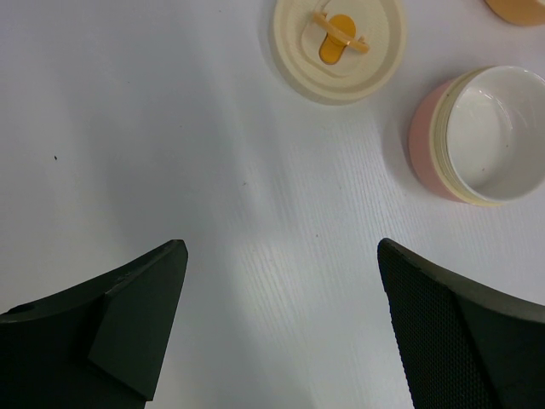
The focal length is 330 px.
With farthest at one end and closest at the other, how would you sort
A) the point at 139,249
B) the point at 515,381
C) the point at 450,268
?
the point at 450,268, the point at 139,249, the point at 515,381

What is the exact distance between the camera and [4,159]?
25.4 cm

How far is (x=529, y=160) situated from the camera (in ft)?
0.946

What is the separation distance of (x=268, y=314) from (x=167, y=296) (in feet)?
0.603

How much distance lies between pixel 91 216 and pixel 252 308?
0.154 metres

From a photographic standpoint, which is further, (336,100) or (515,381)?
(336,100)

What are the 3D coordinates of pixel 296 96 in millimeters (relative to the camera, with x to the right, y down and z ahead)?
(17, -93, 285)

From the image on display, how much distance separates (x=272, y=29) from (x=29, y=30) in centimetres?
18.5

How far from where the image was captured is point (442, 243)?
31.9cm

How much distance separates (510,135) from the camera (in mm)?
303

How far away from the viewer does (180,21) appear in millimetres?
266

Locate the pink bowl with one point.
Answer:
(485,137)

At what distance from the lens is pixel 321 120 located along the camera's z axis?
291 mm

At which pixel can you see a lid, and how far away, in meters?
[336,47], 0.269 meters

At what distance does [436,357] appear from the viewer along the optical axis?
0.303ft

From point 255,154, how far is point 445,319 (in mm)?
219

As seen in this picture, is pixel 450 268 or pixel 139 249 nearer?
pixel 139 249

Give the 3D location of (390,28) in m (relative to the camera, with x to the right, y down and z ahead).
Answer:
(0.097, -0.151, 0.283)

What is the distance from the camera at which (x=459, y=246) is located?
1.059ft
